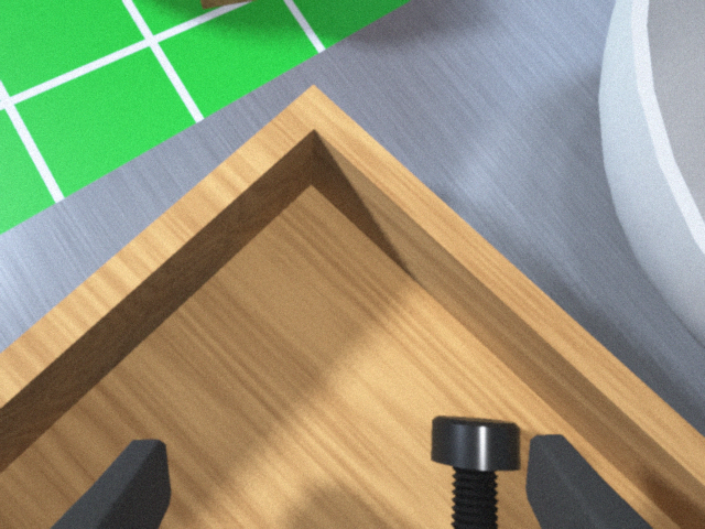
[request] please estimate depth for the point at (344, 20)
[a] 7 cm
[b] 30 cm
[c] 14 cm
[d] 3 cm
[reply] [c] 14 cm
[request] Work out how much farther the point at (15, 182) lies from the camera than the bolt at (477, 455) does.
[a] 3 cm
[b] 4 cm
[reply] [a] 3 cm
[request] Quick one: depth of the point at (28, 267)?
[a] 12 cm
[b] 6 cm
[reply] [a] 12 cm
